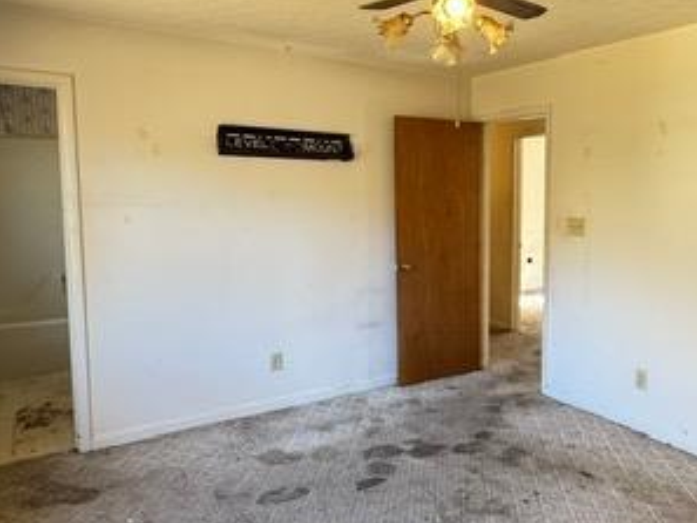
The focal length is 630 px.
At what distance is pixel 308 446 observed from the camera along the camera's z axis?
366cm

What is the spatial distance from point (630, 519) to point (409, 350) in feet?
7.32

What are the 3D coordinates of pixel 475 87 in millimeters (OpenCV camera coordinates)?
(994, -1327, 4677)

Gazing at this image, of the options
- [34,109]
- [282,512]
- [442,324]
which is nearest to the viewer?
[282,512]

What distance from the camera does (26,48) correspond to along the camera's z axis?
11.6ft

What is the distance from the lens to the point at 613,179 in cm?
353

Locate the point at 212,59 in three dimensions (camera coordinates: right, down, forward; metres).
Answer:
(-0.74, -1.19, 3.94)

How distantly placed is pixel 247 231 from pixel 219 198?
0.86 ft

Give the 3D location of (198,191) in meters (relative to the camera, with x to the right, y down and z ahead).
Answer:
(-0.82, -0.42, 3.98)

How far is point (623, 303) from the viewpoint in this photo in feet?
11.6

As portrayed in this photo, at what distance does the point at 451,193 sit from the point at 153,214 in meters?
2.01

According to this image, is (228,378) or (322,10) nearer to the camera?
(322,10)

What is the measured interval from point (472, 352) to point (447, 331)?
324 mm

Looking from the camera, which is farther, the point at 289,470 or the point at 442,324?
the point at 442,324

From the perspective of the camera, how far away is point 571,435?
139 inches

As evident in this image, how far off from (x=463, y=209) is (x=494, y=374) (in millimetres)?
1302

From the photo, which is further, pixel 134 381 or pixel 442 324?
pixel 442 324

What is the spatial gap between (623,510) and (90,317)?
9.55 ft

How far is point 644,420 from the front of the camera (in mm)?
3454

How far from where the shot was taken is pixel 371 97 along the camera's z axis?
4412 mm

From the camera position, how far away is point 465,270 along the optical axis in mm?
4784

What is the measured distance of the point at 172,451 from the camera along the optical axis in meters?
3.74

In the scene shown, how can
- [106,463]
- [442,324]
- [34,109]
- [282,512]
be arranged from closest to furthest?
1. [282,512]
2. [106,463]
3. [442,324]
4. [34,109]
